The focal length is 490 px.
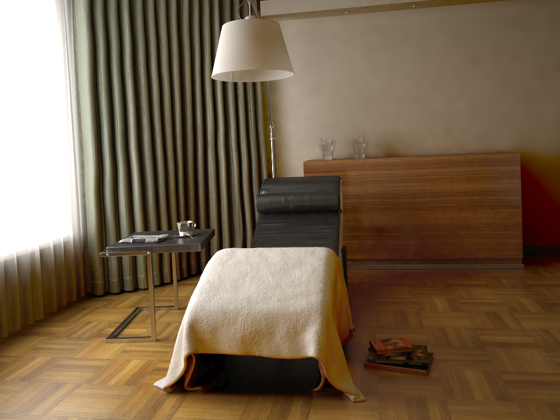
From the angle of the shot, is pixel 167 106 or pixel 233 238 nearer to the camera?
pixel 167 106

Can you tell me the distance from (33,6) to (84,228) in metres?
1.53

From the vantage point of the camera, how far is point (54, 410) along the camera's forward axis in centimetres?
208

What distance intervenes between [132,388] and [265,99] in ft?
9.55

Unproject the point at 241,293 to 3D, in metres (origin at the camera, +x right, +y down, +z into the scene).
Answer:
(-0.17, 0.36, 2.17)

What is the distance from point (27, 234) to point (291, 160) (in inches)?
91.0

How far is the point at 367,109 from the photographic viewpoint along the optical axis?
14.2 feet

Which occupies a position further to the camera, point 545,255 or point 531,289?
point 545,255

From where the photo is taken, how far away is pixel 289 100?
14.6ft

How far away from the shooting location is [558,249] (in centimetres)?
420

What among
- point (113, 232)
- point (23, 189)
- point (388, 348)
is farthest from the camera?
point (113, 232)

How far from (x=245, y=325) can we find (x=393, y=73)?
9.75ft

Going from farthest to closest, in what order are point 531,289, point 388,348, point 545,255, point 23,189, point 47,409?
point 545,255 > point 531,289 > point 23,189 > point 388,348 > point 47,409

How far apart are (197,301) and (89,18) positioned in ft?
7.65

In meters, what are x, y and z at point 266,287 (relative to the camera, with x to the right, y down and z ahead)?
(-0.06, 0.33, 2.18)

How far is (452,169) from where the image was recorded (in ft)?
12.6

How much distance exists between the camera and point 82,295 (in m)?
3.53

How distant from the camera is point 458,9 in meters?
4.08

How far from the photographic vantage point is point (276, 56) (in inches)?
96.9

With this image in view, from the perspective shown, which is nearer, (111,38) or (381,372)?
(381,372)

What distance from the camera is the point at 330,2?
13.2 ft

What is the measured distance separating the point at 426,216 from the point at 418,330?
1.41 meters

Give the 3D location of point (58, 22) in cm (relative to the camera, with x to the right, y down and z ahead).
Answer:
(-151, -128, 328)
